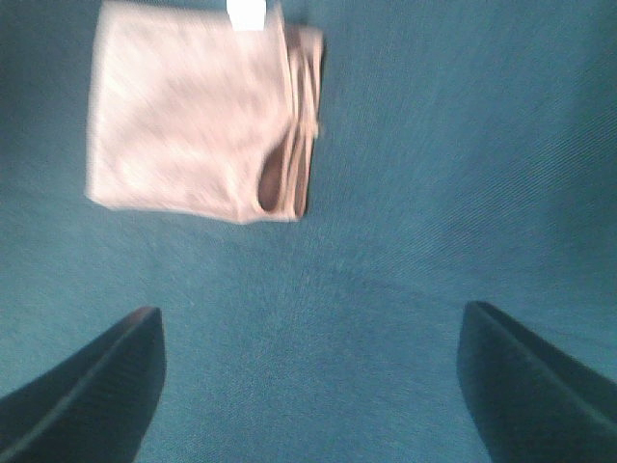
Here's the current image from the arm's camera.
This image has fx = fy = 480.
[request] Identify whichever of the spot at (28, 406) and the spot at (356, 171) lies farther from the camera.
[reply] The spot at (356, 171)
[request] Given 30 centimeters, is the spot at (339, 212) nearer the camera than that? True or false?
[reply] False
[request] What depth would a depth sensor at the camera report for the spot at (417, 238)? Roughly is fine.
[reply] ~36 centimeters
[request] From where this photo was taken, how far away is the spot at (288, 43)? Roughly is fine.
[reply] ~39 centimeters
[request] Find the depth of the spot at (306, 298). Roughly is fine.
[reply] ~38 centimeters
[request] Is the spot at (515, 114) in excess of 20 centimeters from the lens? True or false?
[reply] True
